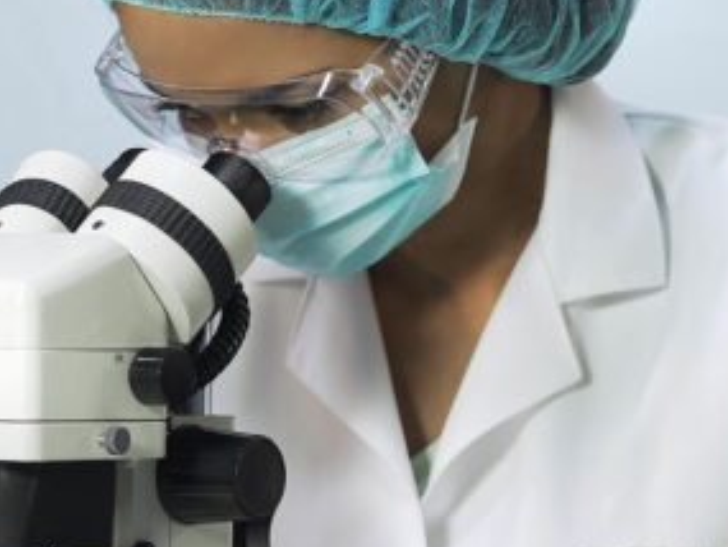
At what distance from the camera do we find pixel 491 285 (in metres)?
1.90

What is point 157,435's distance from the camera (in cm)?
132

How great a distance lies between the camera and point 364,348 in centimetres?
188

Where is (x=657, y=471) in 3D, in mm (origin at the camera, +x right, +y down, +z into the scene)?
(233, 157, 1795)

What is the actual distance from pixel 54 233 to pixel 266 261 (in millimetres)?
678

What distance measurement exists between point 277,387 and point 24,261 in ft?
2.23

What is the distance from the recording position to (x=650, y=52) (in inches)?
109

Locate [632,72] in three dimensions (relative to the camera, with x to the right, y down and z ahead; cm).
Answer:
(33, -24, 277)

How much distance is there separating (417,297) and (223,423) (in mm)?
564

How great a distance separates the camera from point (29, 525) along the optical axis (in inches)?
48.6

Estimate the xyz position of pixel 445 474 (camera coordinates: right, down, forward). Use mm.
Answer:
(65, 160, 1807)

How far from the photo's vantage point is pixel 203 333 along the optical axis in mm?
1427

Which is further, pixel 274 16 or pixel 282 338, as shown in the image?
pixel 282 338

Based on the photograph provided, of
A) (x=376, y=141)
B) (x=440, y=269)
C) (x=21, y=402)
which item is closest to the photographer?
(x=21, y=402)

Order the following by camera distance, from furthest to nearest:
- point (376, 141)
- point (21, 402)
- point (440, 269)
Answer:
point (440, 269) → point (376, 141) → point (21, 402)

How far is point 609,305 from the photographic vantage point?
1.86 metres

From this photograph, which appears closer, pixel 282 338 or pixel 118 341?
pixel 118 341

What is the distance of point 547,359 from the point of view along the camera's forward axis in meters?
1.82

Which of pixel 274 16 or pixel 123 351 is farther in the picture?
pixel 274 16

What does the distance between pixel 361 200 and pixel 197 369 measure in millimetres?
302

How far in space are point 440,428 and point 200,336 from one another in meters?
0.50

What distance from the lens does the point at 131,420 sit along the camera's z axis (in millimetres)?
1296

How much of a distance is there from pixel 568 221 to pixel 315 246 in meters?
0.24
